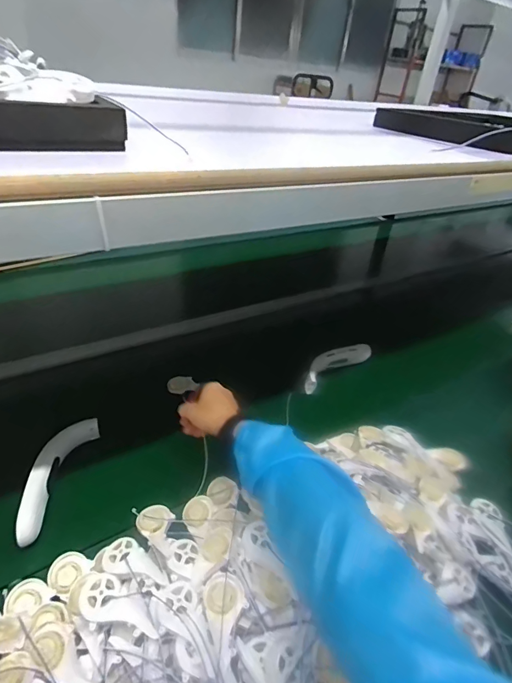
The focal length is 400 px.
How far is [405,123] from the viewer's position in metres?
0.788

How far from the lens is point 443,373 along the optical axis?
106.4 cm

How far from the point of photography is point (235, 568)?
0.470 meters

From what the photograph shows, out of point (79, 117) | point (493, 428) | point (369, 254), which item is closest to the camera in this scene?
point (79, 117)

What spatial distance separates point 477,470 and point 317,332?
1424 mm

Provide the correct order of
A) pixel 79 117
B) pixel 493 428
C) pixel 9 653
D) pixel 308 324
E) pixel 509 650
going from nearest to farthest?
pixel 79 117 < pixel 9 653 < pixel 509 650 < pixel 493 428 < pixel 308 324

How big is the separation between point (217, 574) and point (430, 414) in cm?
75.1

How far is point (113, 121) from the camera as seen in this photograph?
34.7 cm

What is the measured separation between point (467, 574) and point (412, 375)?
0.677 m

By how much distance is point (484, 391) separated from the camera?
937 mm

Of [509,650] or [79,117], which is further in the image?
[509,650]

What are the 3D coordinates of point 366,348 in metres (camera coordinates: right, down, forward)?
(0.249, 0.016, 0.907)

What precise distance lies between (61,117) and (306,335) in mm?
2004

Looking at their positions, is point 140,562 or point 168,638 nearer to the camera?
point 168,638

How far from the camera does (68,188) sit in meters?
0.287

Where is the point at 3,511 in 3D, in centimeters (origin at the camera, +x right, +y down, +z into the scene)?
(-35.2, 23.6, 55.8)

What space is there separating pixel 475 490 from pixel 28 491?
0.798 meters

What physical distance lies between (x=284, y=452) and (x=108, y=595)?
0.238 meters

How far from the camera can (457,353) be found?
106.0 cm

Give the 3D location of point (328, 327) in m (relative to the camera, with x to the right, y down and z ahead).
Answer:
(0.387, -0.075, 2.147)

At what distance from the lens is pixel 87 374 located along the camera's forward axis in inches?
59.08

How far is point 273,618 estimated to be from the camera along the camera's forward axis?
0.445 m

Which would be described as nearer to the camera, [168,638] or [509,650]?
[168,638]
